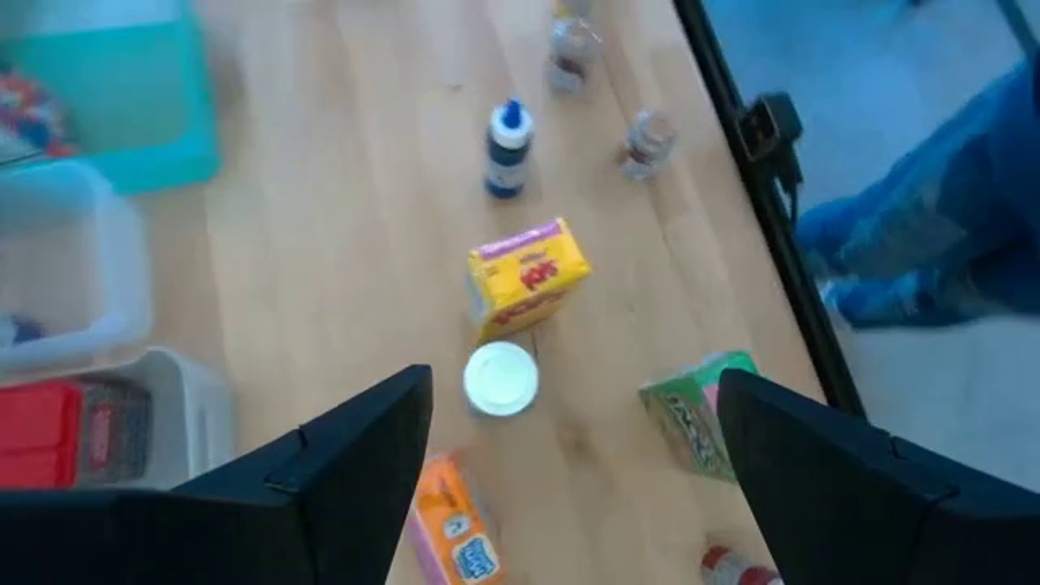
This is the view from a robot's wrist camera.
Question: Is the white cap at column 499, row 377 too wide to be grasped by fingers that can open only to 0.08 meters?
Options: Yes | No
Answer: No

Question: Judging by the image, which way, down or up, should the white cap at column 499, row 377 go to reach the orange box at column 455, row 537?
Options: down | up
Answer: down

